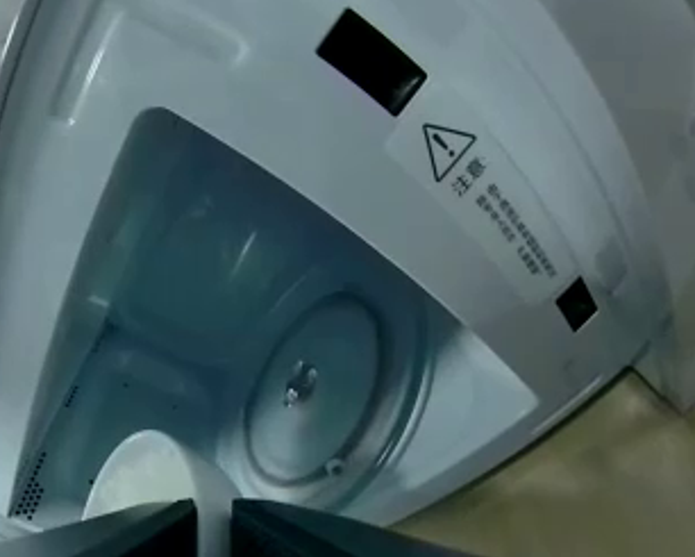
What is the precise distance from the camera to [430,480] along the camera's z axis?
171 mm

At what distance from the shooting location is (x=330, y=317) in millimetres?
306

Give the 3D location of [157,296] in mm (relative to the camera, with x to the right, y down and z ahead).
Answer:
(-218, 17, 360)

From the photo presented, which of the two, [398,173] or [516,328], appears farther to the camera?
[516,328]

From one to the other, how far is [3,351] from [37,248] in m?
0.049

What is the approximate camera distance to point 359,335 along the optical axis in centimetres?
26.4

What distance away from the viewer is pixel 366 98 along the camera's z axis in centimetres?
8.1

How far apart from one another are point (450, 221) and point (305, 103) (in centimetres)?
5.1

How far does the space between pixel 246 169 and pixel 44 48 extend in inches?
10.66

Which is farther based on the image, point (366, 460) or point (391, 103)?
point (366, 460)

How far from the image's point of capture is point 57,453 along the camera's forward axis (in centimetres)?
19.2

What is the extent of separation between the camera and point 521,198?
0.098m

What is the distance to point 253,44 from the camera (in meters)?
0.069

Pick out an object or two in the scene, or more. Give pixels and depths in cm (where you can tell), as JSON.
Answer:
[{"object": "glass turntable", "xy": [305, 380]}, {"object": "bowl", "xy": [139, 476], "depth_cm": 11.2}]

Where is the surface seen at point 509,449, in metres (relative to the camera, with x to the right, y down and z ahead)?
(0.087, 0.081, 0.168)

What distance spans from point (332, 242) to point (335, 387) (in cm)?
16.7

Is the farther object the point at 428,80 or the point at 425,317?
the point at 425,317

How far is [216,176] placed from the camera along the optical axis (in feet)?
1.036
